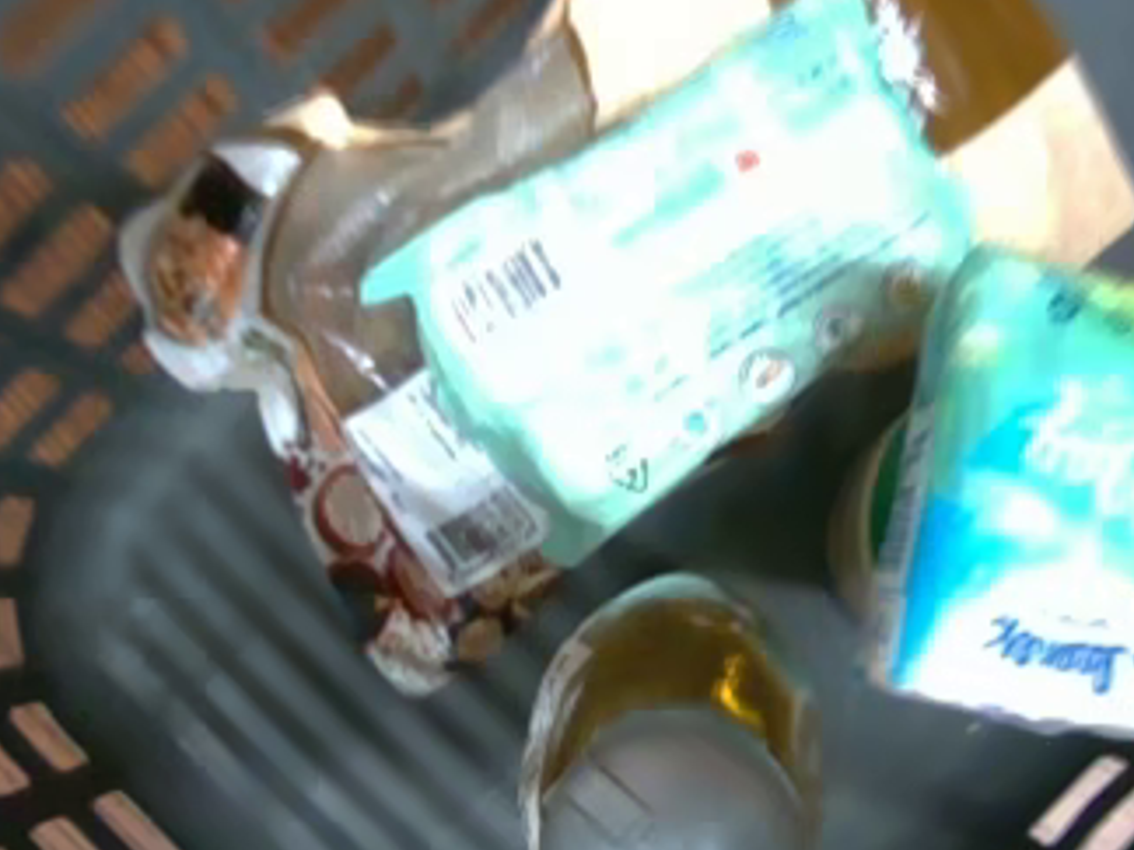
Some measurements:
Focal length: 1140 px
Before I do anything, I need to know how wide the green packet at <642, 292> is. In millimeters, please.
68 mm
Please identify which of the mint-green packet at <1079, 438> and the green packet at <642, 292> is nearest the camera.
the mint-green packet
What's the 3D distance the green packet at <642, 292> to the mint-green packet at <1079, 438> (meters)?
0.100 m
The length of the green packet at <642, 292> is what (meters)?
0.122 m
